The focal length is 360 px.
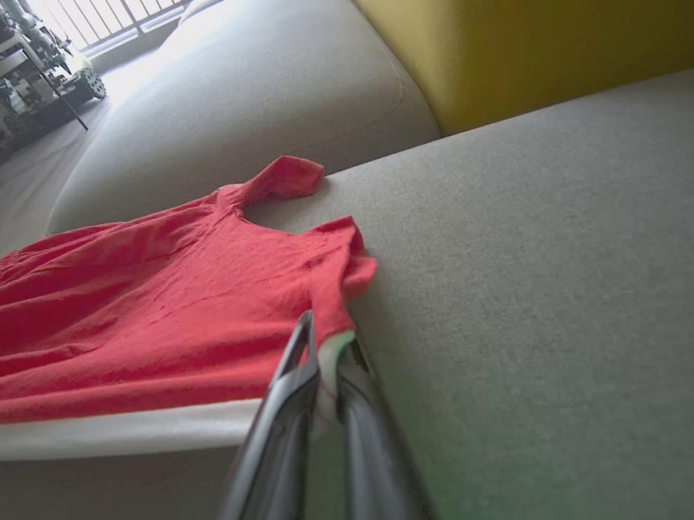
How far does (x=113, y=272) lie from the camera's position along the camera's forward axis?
0.777 ft

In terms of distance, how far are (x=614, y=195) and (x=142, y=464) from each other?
0.875ft

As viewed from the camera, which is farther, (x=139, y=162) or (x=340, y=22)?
(x=340, y=22)

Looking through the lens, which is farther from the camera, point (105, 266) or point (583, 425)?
point (105, 266)

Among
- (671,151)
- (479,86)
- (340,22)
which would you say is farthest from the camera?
(340,22)

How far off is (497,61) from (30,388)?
0.415 metres

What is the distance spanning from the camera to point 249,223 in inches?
9.15

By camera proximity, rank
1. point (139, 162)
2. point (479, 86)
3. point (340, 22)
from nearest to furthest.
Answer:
point (479, 86) → point (139, 162) → point (340, 22)

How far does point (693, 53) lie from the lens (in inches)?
12.06

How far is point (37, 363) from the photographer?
188 millimetres

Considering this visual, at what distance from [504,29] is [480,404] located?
1.021 feet

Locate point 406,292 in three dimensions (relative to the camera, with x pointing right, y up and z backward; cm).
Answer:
(3.0, -1.6, -18.5)

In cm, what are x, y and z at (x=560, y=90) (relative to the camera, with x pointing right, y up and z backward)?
(19.6, 15.6, -33.6)

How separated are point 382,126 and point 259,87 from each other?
0.683 ft

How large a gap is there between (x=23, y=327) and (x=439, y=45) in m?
0.409

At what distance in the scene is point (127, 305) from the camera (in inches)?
8.28

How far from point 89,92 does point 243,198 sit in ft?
7.713

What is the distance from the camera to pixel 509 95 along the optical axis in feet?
1.139

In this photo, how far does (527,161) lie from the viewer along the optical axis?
23.1 centimetres

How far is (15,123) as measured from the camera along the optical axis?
182.8 cm

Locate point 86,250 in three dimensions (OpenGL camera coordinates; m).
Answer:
(-0.185, 0.007, -0.238)

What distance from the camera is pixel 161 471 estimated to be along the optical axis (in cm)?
14.5

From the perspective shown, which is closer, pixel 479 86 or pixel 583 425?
pixel 583 425
